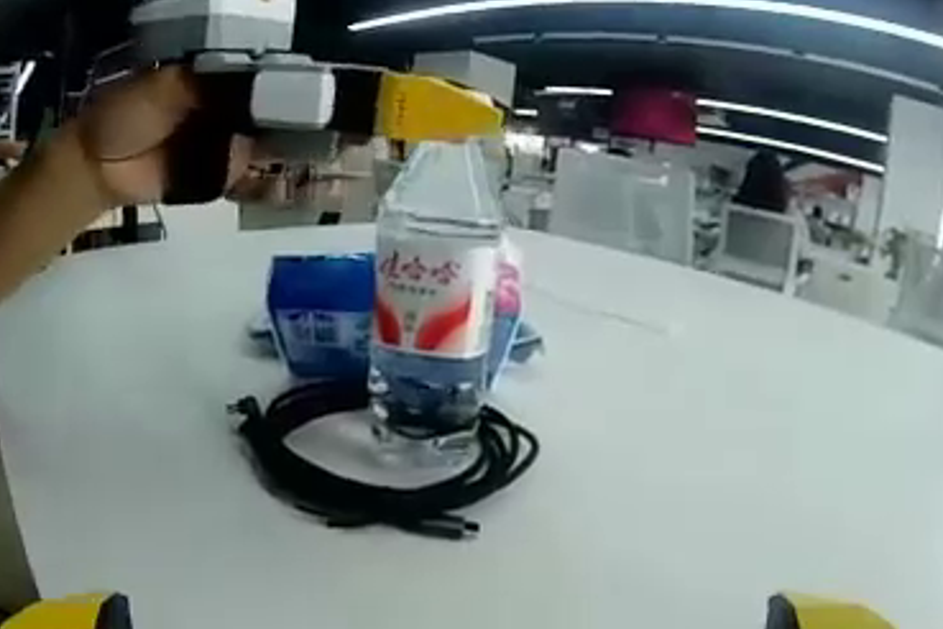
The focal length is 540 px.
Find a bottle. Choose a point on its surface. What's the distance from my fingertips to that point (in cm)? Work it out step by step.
Where the fingertips would meet: at (480, 584), depth ≈ 12.8 cm
Bottle: at (443, 210), depth ≈ 22.8 cm
Forward = object depth - fingertip depth = 22.8 - 12.8 = 10.0 cm
Right of the fingertips ≈ -0.8 cm
Down from the fingertips ≈ -12.1 cm
Distance = √(forward² + right² + down²) = √(10.0² + (-0.8)² + (-12.1)²) = 15.7 cm
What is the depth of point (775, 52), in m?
3.121
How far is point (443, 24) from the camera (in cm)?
404.2
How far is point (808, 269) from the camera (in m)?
2.154
